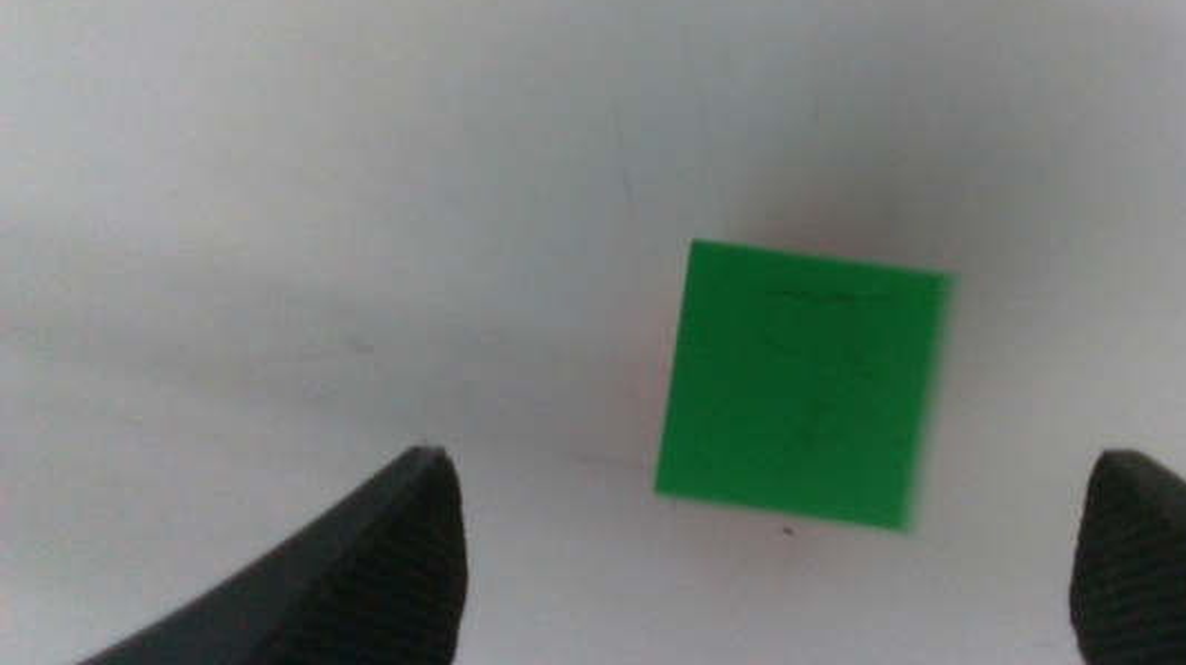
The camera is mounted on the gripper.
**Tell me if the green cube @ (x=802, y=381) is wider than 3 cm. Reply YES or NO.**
YES.

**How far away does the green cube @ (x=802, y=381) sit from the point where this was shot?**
19.3 cm.

